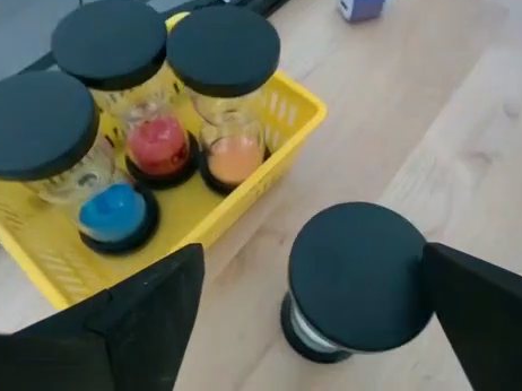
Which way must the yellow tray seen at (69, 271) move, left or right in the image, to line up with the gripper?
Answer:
Right.
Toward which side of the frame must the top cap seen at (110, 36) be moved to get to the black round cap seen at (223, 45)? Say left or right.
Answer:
Right.
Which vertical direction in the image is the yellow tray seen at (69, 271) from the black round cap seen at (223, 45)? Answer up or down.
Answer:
Down.
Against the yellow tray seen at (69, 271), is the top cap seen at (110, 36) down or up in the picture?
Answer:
Up.
